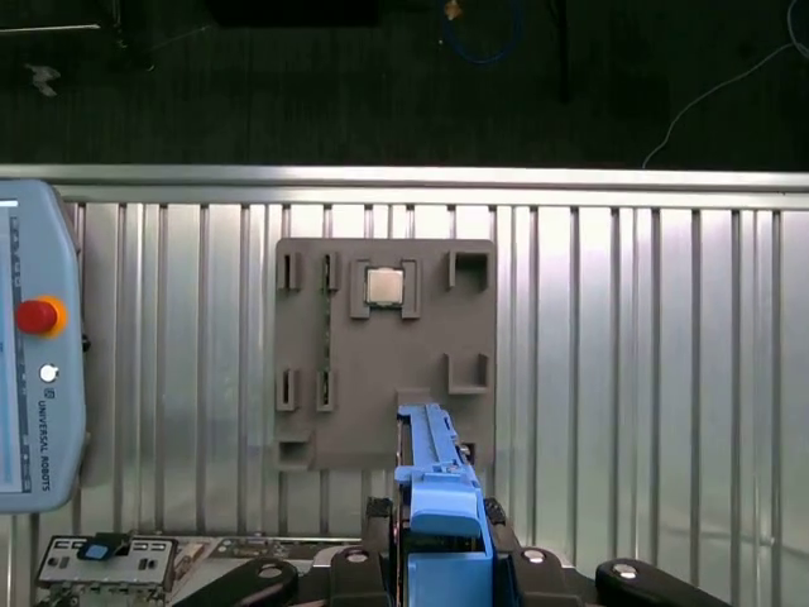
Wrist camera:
Prompt: What would you say the width of the small square silver chip is? Reply in plain English.
Response: Probably around 3.3 centimeters.

Prompt: Please give distance of the fixture plate located at [381, 367] from the red button located at [36, 316]. Reply in plain English.
Response: I'd say 29.7 centimeters.

